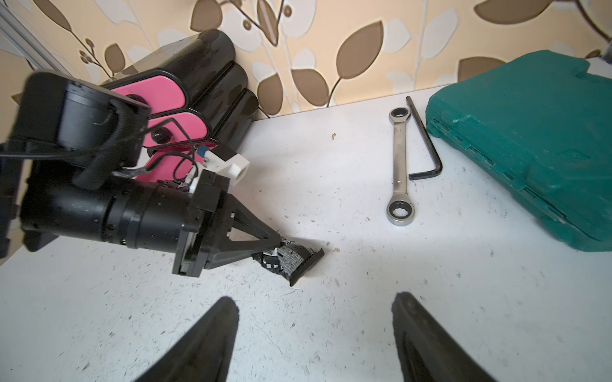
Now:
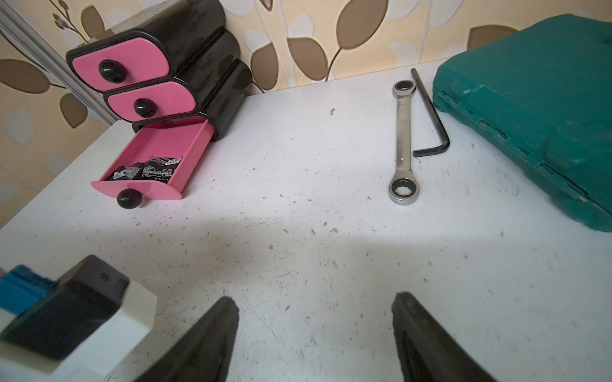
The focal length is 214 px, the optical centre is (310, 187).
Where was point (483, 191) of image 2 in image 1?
[474, 213]
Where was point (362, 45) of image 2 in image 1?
[360, 74]
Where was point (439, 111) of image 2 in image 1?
[432, 136]
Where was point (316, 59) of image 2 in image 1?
[318, 87]
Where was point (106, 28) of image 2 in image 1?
[128, 63]
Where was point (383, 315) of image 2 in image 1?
[383, 331]
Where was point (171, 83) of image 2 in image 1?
[186, 113]
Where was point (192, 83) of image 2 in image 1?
[204, 113]
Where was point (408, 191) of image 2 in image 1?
[405, 212]
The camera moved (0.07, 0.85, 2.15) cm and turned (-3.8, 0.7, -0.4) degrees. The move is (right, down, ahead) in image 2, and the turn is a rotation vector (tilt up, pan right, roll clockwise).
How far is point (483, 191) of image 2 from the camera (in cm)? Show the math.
Match in image 1: (474, 213)
Lens distortion: small
With the camera's turn undone = (474, 213) rotated by (3.8, -0.7, 0.4) degrees = (469, 200)
Disparity in x = 469 - 483 = -14 px
Pixels from centre = 469 - 310 = 159 px
Depth = (focal length * move right - pixels from centre * move ahead) / disparity = (214 * 0.07 - 159 * 2.15) / (-14) = (14.98 - 341.85) / (-14) = -326.87 / (-14) = 23.3 cm
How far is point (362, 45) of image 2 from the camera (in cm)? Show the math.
Match in image 1: (360, 74)
Lens distortion: small, but non-square pixels can throw off triangulation
Depth by eye: about 41.3 cm
